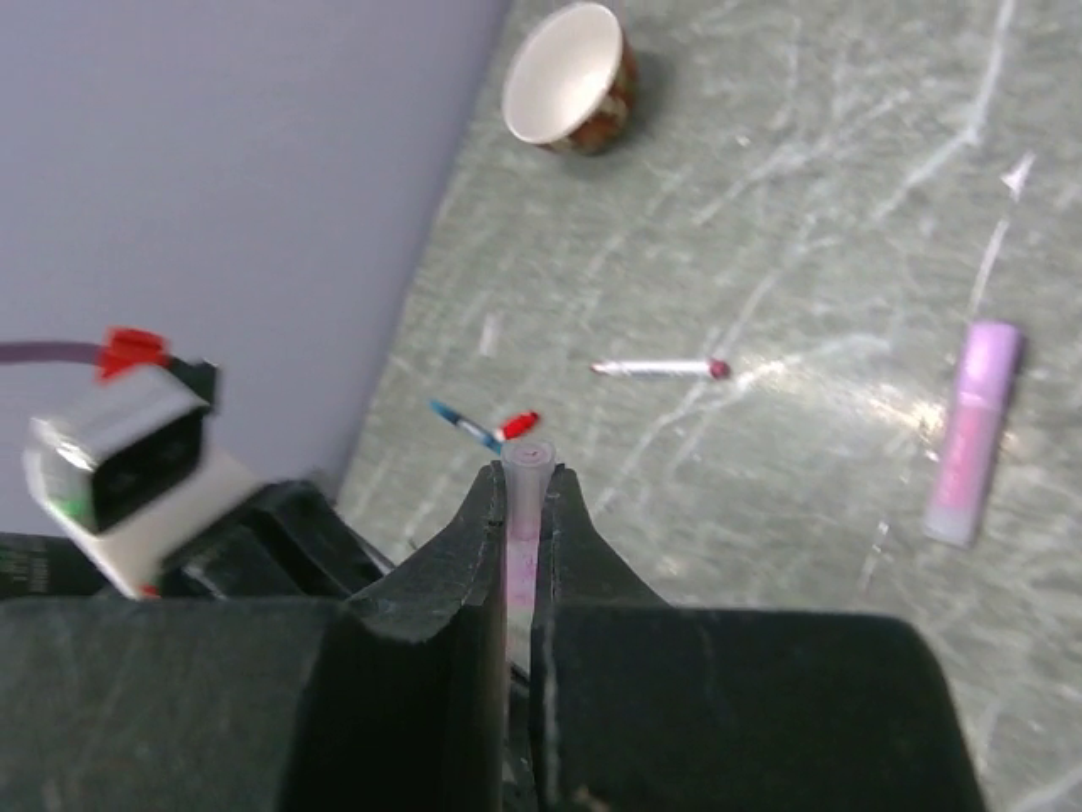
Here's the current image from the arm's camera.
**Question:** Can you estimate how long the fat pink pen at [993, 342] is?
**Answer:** about 12 cm

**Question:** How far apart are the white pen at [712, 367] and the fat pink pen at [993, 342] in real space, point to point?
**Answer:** about 16 cm

